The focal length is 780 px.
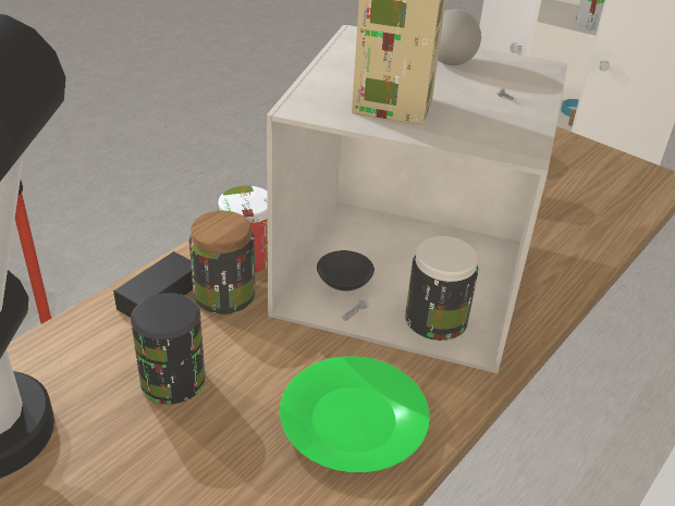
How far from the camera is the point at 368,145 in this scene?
1149 mm

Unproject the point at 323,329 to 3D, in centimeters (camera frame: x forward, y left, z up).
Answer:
(100.2, 1.7, -9.8)

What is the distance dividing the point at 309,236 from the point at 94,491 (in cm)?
45.8

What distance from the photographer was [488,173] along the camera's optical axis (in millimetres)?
1116

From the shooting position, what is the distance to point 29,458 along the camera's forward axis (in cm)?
81.7

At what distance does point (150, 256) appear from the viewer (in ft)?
7.670

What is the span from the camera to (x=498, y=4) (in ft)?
7.264

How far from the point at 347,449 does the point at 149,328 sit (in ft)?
0.822

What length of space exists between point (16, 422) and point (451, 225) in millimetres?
662

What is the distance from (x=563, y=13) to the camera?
2.329 m

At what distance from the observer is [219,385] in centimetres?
92.0

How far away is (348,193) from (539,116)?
0.404 metres

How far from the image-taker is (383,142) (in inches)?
32.11

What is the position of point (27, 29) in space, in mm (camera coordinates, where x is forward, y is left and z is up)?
(614, 241, 174)

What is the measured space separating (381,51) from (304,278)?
37.6 cm

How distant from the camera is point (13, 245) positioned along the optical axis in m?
2.348

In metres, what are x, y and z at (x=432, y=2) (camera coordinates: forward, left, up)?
(0.759, -0.093, 0.245)
